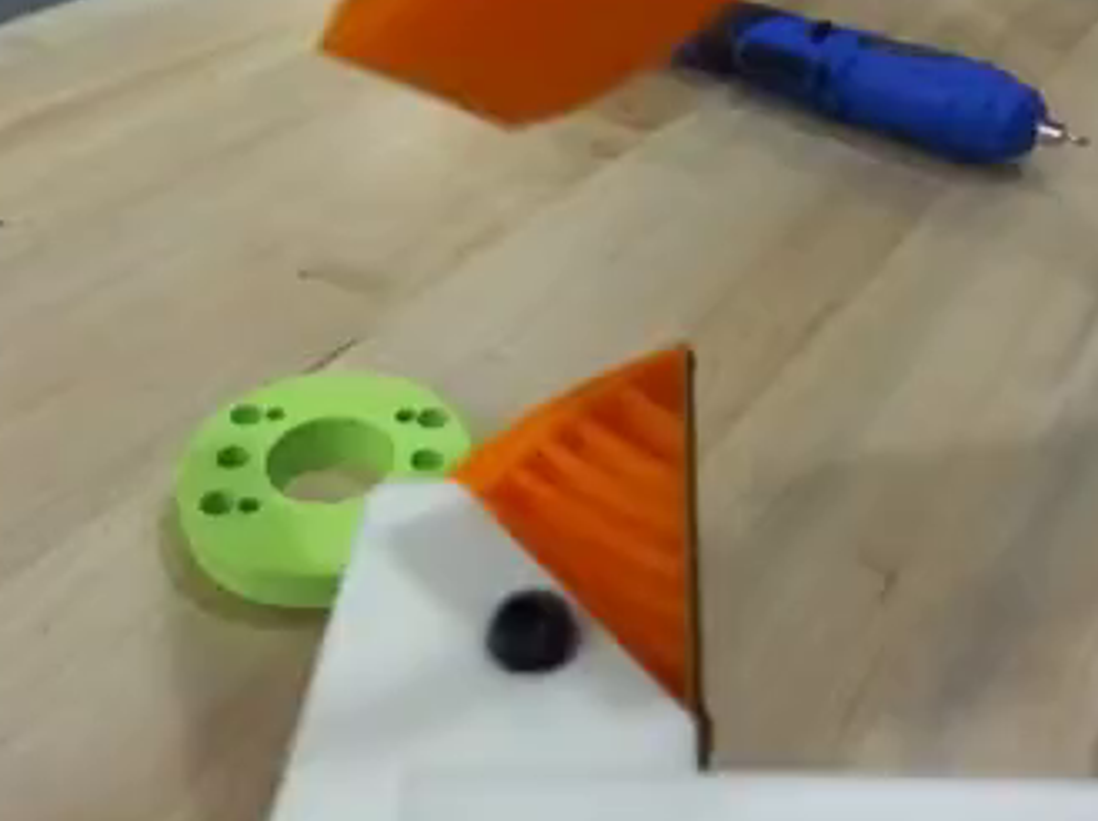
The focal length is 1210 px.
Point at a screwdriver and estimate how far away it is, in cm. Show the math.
Pixel: (882, 81)
Endpoints: (858, 127), (888, 42)
Size in the image = sqrt((888 - 858)^2 + (127 - 42)^2) = 90 px
Physical size ≈ 4.3 cm
Distance = focal length * physical size / size in the image = 1210 * 4.3 / 90 = 57.8 cm
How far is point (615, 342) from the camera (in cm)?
46.2
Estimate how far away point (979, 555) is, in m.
0.393
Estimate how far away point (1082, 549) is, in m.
0.400
